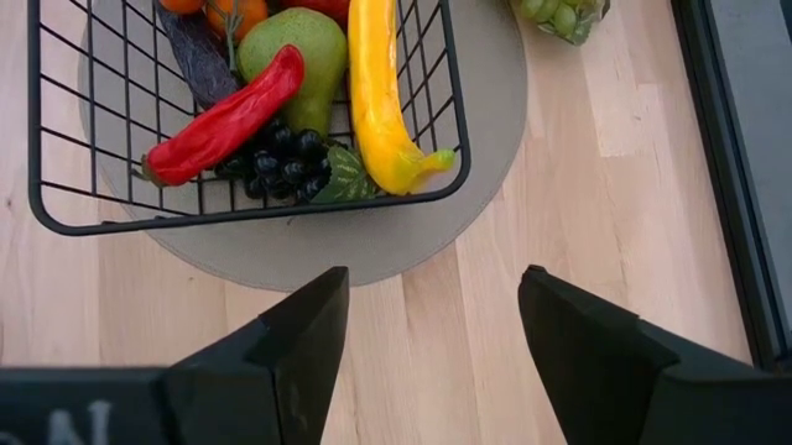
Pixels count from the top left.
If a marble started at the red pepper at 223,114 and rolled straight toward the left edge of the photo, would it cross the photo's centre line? no
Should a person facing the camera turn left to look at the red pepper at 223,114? no
